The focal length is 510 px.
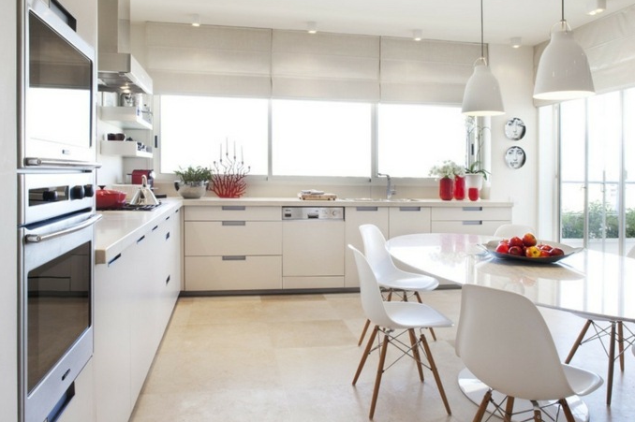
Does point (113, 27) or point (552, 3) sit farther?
point (552, 3)

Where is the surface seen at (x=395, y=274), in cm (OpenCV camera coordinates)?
(54, 44, 353)

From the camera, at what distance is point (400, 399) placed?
2599 mm

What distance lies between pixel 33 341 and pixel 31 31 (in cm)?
68

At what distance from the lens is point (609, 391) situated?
8.30ft

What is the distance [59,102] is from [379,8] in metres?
3.96

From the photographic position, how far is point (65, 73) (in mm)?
1381

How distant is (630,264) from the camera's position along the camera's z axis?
2.49m

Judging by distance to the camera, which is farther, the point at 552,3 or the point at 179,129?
the point at 179,129

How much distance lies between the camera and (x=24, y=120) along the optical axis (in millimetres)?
1083

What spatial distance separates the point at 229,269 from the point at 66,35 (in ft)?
11.9

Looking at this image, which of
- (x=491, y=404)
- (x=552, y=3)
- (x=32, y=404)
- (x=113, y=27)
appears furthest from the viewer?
(x=552, y=3)

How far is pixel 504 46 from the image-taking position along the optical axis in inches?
227

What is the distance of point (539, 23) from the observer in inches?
200

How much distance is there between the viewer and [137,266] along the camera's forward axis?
7.94ft

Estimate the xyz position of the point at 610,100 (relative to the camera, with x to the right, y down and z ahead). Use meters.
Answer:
(2.84, -1.07, 4.94)

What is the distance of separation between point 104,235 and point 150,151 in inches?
129

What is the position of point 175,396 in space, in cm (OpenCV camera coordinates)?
(-73, 95, 262)

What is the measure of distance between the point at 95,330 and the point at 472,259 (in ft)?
5.87

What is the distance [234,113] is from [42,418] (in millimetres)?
4497

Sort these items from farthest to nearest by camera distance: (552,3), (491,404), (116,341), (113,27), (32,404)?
(552,3) > (113,27) > (491,404) > (116,341) > (32,404)

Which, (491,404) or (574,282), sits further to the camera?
(491,404)

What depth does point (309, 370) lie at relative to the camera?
2.99 m
